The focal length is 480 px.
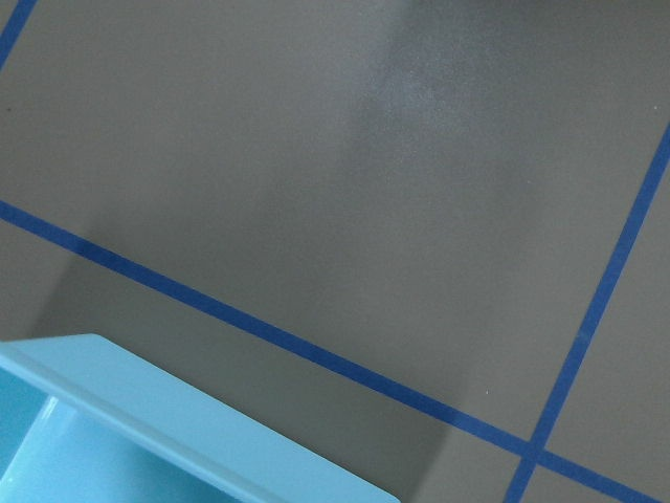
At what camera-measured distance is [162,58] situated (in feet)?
0.968

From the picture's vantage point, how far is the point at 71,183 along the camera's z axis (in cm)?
29.2

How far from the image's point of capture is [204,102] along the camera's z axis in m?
0.295

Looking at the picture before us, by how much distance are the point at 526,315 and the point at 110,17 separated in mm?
314

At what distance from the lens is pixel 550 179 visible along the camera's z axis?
29.8cm

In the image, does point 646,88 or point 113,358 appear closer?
point 113,358

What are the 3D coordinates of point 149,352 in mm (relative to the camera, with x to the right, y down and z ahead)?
(-112, 62, 291)

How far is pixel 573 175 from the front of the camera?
0.298 m

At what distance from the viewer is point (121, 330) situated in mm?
291

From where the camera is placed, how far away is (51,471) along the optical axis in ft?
0.936

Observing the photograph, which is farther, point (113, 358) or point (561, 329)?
point (561, 329)

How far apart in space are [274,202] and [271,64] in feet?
0.279

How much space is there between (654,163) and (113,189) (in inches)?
13.14

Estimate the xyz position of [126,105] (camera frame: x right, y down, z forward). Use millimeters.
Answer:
(-127, -88, 294)

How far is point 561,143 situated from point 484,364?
14.5cm

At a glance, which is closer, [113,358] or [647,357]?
[113,358]

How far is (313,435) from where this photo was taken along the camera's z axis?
0.292 m

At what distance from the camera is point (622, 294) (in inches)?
11.71

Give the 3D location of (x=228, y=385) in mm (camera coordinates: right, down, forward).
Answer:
(-64, 82, 291)

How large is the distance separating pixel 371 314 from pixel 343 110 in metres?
0.126

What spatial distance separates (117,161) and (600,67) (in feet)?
0.996
